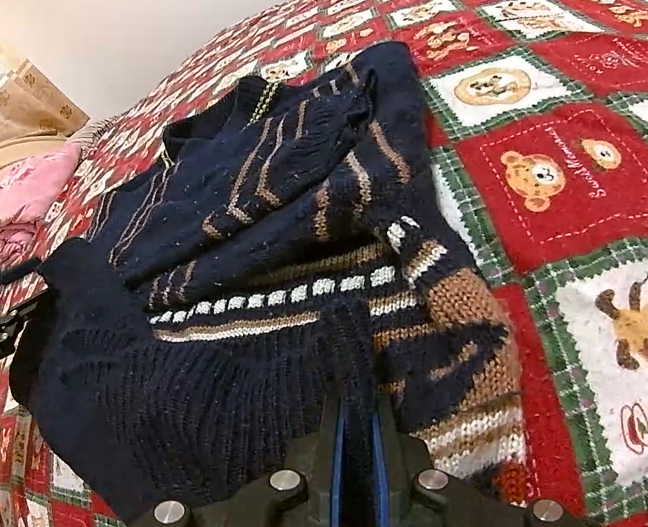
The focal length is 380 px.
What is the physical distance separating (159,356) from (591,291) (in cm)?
19.4

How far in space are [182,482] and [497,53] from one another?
33.3 cm

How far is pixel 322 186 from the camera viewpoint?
185 mm

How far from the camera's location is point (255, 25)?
1.009 metres

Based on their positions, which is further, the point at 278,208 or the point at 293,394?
the point at 278,208

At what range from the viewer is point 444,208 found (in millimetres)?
169

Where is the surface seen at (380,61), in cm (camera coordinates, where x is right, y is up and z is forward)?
(3.7, 14.6, 23.9)

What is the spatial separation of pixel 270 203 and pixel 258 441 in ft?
0.434

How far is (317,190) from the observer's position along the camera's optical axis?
18.7cm

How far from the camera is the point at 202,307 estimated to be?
0.207 meters

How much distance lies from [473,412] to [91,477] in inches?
8.03

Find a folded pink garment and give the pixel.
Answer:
[19, 211]

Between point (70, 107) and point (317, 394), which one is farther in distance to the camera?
point (70, 107)

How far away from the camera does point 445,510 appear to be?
2.33 inches

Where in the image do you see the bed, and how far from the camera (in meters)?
[622, 182], 0.124 meters

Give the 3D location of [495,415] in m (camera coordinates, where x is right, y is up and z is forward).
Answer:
(0.053, -0.046, 0.099)

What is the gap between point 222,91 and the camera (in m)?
0.500

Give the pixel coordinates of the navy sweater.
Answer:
[239,230]

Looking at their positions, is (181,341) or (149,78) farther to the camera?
(149,78)

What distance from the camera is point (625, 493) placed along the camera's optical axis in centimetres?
6.8
